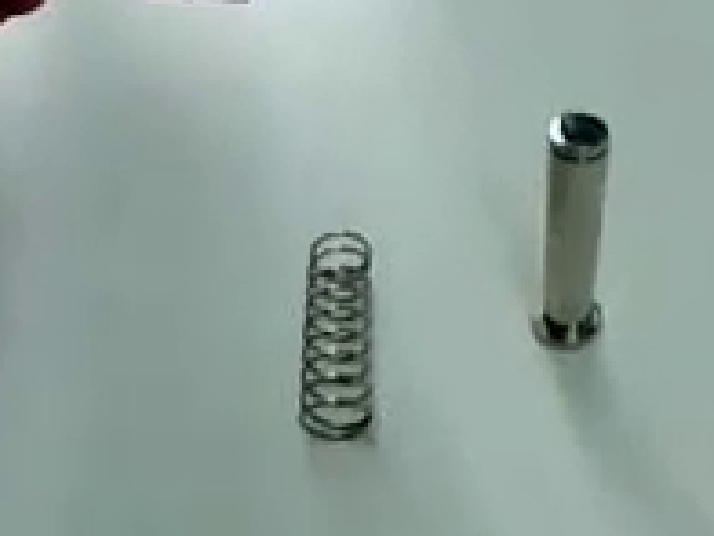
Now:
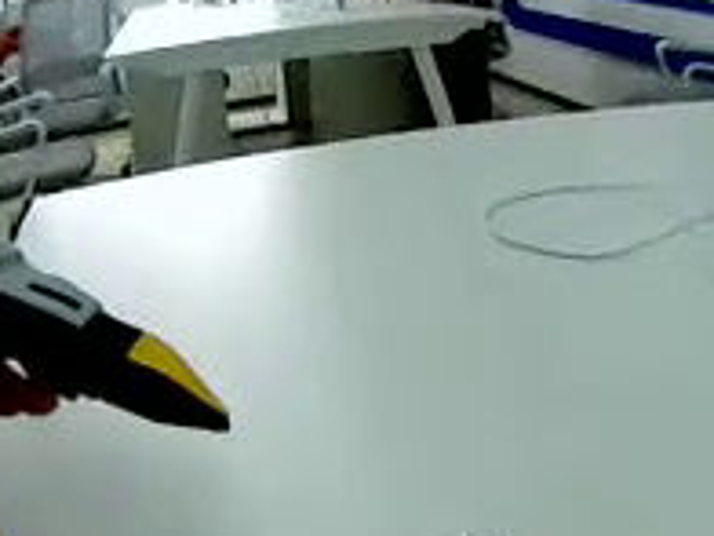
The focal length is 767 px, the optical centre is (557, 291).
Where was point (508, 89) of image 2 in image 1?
out of view
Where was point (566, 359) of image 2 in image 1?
out of view
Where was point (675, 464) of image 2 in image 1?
out of view
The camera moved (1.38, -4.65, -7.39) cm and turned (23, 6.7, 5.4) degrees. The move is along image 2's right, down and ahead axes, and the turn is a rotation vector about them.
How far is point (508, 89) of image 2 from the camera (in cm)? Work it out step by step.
Match in image 1: out of view, so can't triangulate
Depth ≈ 488.9 cm
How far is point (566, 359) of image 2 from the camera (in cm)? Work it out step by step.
Match in image 1: out of view, so can't triangulate
Depth ≈ 43.1 cm
